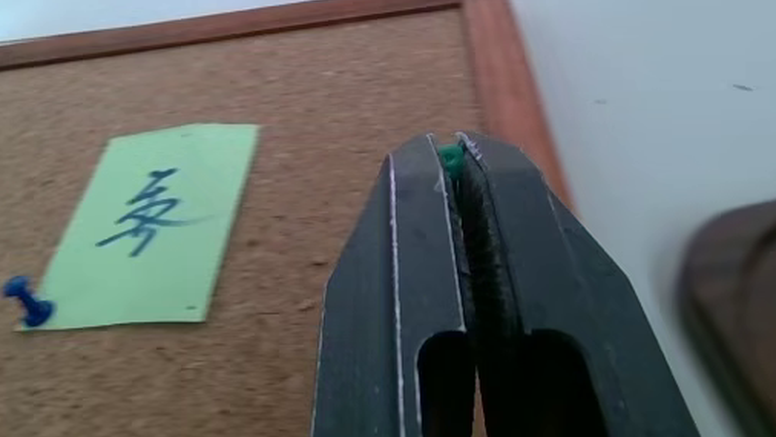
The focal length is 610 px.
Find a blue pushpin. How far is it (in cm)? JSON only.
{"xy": [17, 289], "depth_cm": 14.8}
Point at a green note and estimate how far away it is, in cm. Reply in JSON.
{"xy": [140, 252], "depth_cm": 16.5}
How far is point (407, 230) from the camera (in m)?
0.070
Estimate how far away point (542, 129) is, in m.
0.174
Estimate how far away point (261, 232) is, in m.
0.166
